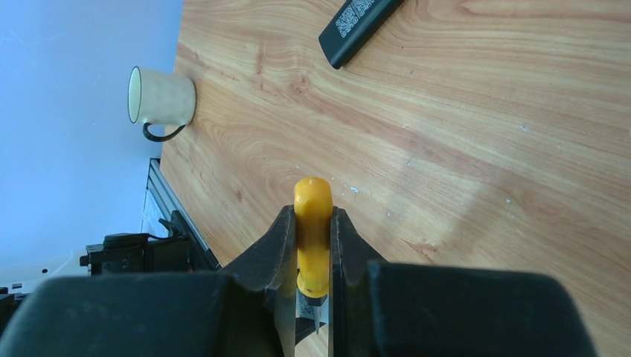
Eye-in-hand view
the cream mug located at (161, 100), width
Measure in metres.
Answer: 0.104
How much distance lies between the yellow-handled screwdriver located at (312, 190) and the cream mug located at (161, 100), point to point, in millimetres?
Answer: 449
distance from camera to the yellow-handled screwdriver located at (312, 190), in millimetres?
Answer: 124
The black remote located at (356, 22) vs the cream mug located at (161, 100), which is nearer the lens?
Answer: black remote
